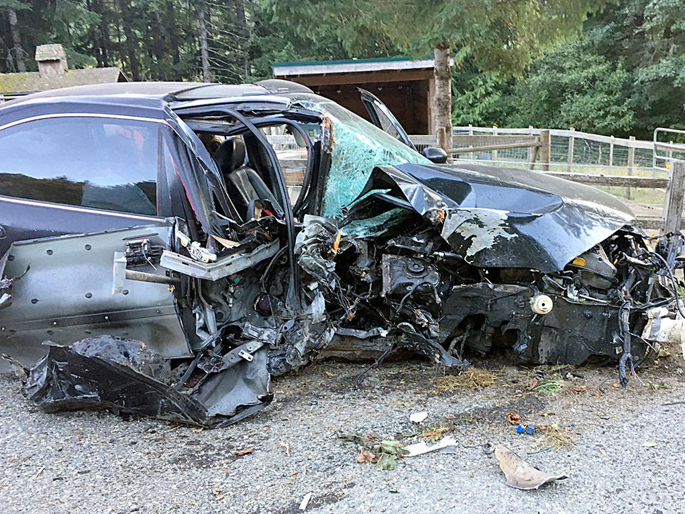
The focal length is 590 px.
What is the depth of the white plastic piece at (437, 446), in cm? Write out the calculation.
Opposite edges: (405, 455), (456, 442)
Real span ≈ 29.0 cm
Span in pixels = √((456 − 405)² + (455 − 442)²) = 53 px
Distance from the camera = focal length × real span / span in pixels = 590 × 29.0 / 53 = 322.8 cm
